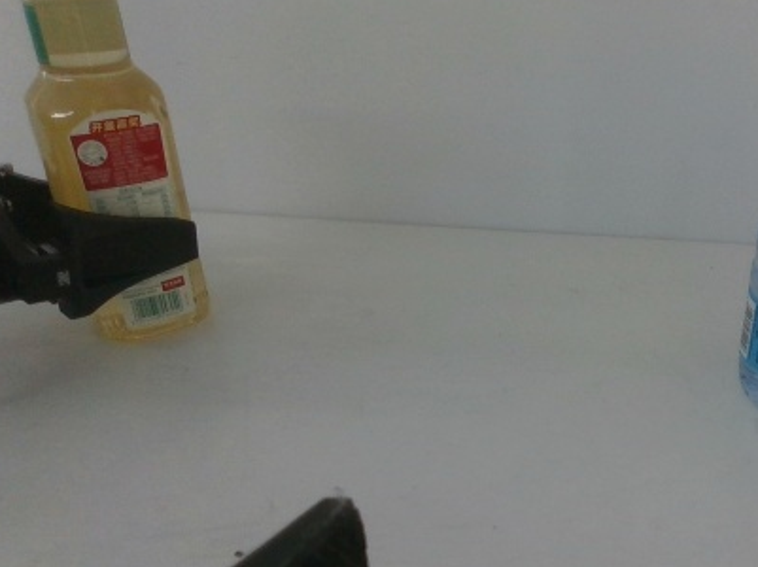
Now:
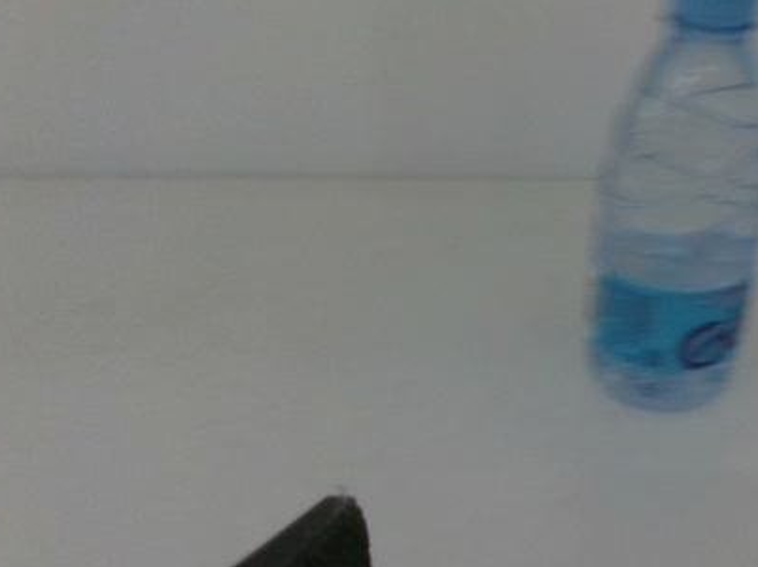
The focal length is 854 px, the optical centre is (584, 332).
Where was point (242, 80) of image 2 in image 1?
[468, 160]
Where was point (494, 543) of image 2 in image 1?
[665, 503]
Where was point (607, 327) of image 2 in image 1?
[757, 351]
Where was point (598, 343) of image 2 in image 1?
[748, 365]
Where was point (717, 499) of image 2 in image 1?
out of view
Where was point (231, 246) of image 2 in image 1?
[455, 287]
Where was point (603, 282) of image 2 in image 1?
[756, 312]
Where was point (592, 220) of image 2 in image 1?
[741, 278]
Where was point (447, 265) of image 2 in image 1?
[622, 308]
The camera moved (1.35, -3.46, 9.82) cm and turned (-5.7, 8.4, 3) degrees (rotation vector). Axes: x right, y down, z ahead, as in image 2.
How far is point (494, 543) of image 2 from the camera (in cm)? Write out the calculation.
Same point in image 1: (665, 503)
Lens distortion: small
With the camera's turn undone = (665, 503) rotated by (5.7, -8.4, -3) degrees = (546, 414)
Shift in y = 414 - 543 = -129 px
Pixels from centre = 414 - 332 = 82 px
Depth = (focal length · move down - pixels from centre · move ahead) / shift = (854 · (-3.46) - 82 · 9.82) / (-129) = (-2954.84 - 805.24) / (-129) = -3760.08 / (-129) = 29.1 cm
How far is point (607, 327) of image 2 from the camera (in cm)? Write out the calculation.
Same point in image 1: (757, 351)
Lens distortion: small
With the camera's turn undone = (757, 351) rotated by (5.7, -8.4, -3) degrees = (628, 261)
Shift in y = 261 - 327 = -66 px
Pixels from centre = 261 - 332 = -71 px
Depth = (focal length · move down - pixels from centre · move ahead) / shift = (854 · (-3.46) - (-71) · 9.82) / (-66) = (-2954.84 - (-697.22)) / (-66) = -2257.62 / (-66) = 34.2 cm
